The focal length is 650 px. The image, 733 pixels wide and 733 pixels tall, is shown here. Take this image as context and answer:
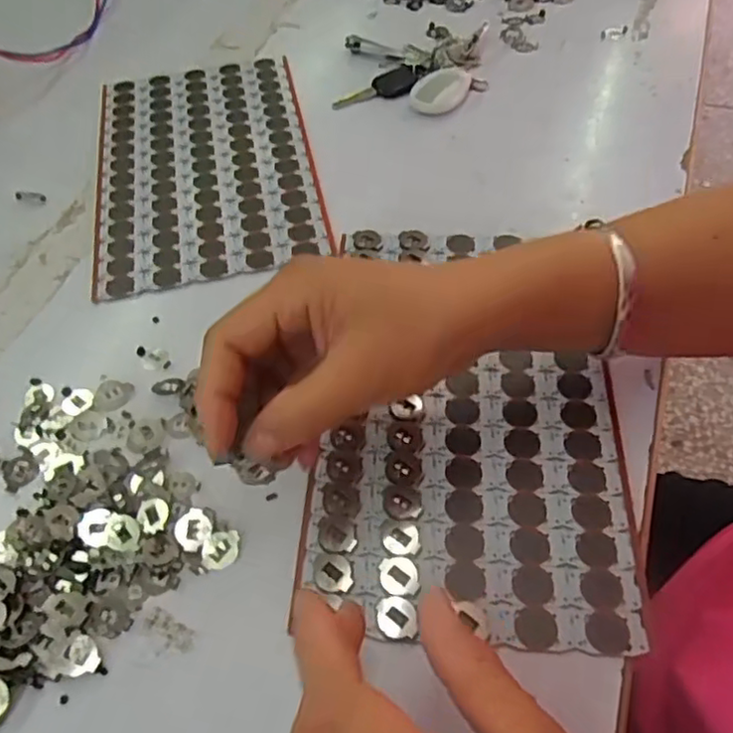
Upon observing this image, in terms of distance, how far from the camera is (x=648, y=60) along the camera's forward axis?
0.53m

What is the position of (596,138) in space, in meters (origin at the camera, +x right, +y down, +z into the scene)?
(0.170, -0.168, 0.478)

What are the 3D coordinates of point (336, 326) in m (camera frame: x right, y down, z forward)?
(-0.012, -0.016, 0.260)

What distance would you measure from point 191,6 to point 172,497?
51.6cm

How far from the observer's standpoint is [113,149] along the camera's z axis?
1.640ft

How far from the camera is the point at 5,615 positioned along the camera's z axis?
0.29 meters

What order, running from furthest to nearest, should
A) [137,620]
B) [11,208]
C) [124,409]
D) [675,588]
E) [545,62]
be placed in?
[545,62] > [11,208] > [675,588] > [124,409] > [137,620]

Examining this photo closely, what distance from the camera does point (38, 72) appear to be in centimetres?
55.8

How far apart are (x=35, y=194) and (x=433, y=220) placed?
0.29 metres

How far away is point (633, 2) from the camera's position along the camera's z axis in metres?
0.58

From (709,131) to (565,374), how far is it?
165.1 centimetres

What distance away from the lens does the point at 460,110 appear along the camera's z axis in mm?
497

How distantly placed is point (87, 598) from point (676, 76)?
1.774 ft

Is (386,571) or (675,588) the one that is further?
(675,588)

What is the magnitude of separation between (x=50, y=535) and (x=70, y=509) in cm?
1.5

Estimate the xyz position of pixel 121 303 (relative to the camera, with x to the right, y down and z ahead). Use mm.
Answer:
(-154, -40, 405)

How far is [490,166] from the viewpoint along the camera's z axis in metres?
0.45

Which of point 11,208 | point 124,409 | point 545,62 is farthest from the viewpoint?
point 545,62

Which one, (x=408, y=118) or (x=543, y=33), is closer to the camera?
(x=408, y=118)

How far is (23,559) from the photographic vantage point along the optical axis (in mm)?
307

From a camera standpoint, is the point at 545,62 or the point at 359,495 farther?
the point at 545,62

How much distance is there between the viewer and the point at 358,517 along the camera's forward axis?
1.026ft

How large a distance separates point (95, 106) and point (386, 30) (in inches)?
10.23
